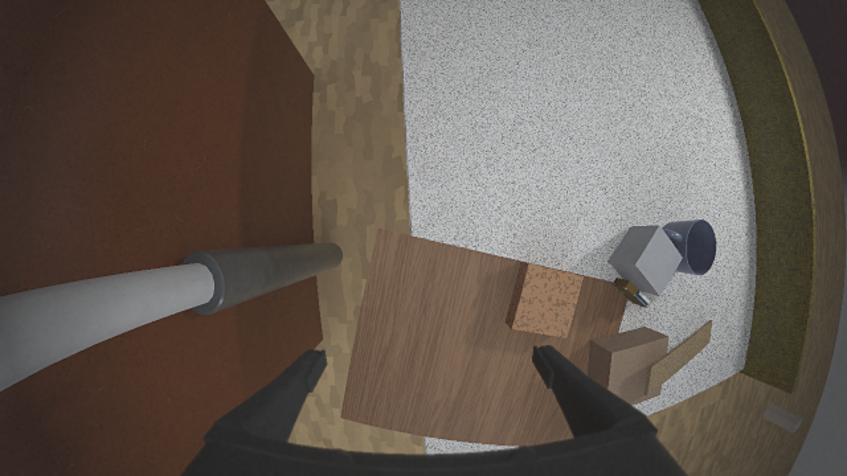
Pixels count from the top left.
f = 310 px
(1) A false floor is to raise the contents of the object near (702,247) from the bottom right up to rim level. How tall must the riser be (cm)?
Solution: 6
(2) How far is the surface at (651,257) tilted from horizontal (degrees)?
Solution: 0
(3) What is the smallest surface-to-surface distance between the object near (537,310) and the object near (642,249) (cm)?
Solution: 6
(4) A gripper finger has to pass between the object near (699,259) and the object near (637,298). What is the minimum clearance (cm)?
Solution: 7
